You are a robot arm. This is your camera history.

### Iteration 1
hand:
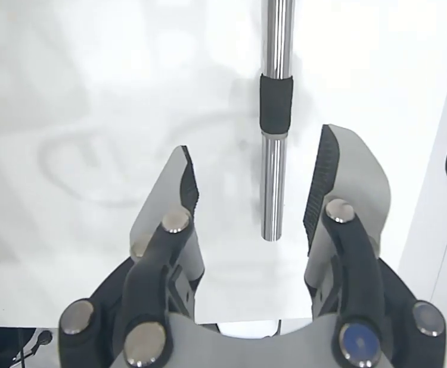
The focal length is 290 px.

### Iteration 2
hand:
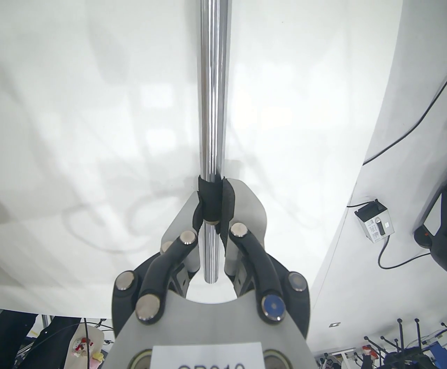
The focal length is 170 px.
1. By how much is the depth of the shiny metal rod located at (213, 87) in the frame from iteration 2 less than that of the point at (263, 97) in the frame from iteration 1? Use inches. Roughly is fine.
3 inches
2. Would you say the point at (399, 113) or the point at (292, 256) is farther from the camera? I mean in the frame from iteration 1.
the point at (292, 256)
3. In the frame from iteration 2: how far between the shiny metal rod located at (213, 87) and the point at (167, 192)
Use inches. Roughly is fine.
3 inches
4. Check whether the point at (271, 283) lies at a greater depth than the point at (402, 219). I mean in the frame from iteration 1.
yes
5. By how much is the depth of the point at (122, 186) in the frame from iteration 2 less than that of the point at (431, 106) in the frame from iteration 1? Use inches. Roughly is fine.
1 inch
